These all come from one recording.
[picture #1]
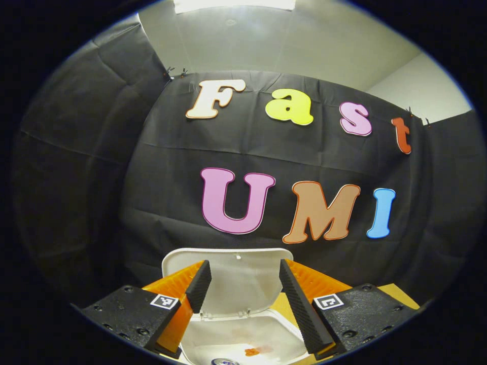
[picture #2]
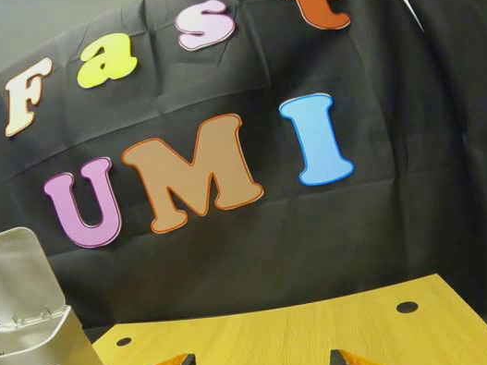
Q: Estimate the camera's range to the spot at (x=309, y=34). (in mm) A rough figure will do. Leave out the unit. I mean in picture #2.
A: 822
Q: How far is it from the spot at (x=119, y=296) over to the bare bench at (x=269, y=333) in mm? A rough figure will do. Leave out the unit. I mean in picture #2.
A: 566
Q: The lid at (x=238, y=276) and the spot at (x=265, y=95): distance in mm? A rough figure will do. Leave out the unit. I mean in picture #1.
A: 791
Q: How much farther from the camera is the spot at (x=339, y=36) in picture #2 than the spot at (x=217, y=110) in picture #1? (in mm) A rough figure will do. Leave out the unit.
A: 140
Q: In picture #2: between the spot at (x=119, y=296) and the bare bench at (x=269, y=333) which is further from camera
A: spot at (x=119, y=296)
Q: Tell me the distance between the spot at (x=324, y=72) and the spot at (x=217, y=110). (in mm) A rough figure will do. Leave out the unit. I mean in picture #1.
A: 718
